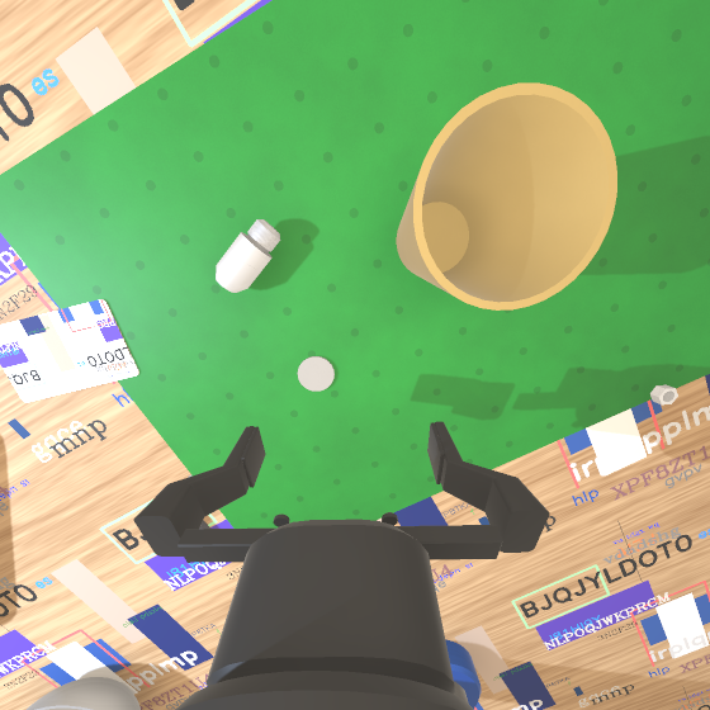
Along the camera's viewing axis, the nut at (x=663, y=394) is 0.213 metres out.
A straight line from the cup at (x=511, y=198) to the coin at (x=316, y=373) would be 0.150 metres long.
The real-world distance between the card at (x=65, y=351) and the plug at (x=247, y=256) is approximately 0.148 metres.
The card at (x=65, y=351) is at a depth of 0.196 metres.
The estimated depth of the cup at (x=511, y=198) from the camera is 0.138 metres.
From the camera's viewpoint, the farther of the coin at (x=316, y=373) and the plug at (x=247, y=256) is the coin.
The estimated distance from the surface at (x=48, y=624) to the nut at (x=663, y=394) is 0.549 metres.
